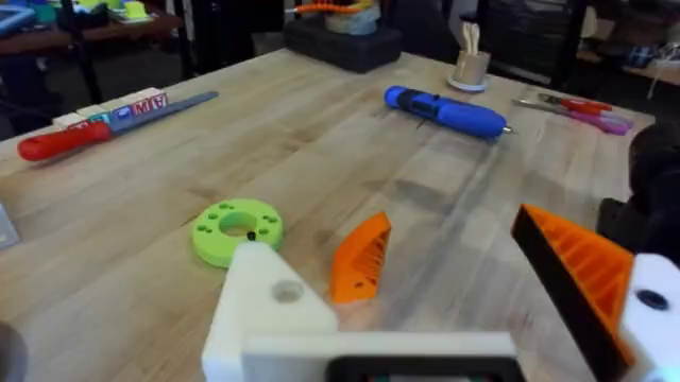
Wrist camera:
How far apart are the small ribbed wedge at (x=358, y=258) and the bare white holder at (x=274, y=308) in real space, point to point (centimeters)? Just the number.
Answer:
21.7
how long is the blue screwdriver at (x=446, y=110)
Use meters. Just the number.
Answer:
0.220
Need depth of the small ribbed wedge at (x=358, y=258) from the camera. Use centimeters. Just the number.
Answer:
31.6
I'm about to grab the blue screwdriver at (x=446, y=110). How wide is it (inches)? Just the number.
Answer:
1.7
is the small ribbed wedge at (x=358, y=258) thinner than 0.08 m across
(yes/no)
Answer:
yes
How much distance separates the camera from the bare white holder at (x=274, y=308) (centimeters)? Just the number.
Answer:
10.3
